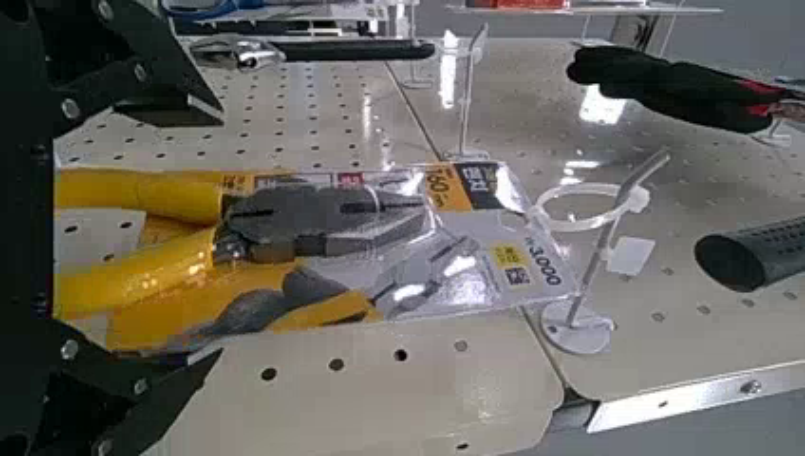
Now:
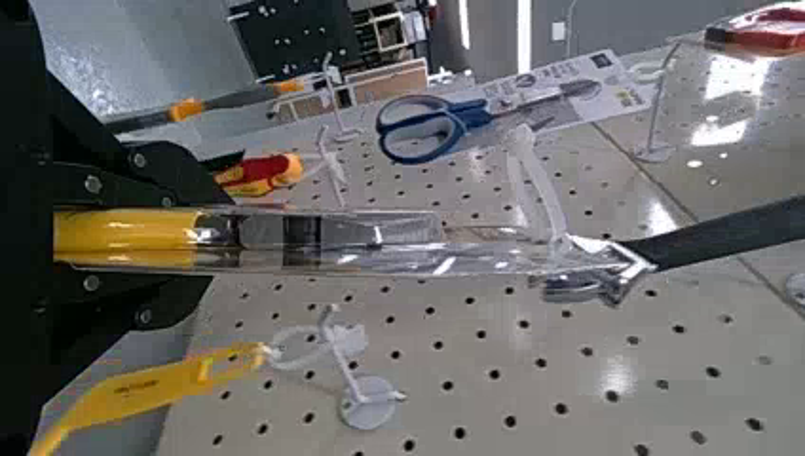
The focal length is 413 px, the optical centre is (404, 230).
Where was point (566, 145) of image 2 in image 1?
[357, 72]
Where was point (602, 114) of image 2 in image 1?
[349, 17]
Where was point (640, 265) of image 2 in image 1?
[274, 51]
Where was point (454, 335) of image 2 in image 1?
[179, 152]
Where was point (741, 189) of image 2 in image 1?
[460, 108]
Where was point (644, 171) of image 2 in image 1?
[402, 92]
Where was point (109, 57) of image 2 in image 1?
out of view
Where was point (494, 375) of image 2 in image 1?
hidden
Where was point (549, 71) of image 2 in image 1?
out of view
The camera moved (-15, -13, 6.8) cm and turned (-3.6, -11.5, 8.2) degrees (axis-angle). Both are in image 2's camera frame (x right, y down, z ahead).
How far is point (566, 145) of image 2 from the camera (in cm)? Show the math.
Same point in image 1: (357, 72)
Lens distortion: small
Corrected for the turn = (357, 72) rotated by (3.6, 11.5, -8.2) degrees = (415, 46)
Shift in x = 415 - 566 = -151 px
Pixels from centre = 415 - 404 = 11 px
Depth = (focal length * move right - pixels from centre * move ahead) / shift = (413 * (-15) - 11 * 6.8) / (-151) = (-6195 - 74.8) / (-151) = -6269.8 / (-151) = 41.5 cm
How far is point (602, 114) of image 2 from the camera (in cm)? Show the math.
Same point in image 1: (349, 17)
Lens distortion: small
Corrected for the turn = (349, 17) rotated by (3.6, 11.5, -8.2) degrees = (399, -9)
Shift in x = 399 - 602 = -203 px
Pixels from centre = 399 - 404 = -5 px
Depth = (focal length * move right - pixels from centre * move ahead) / shift = (413 * (-15) - (-5) * 6.8) / (-203) = (-6195 - (-34)) / (-203) = -6161 / (-203) = 30.3 cm
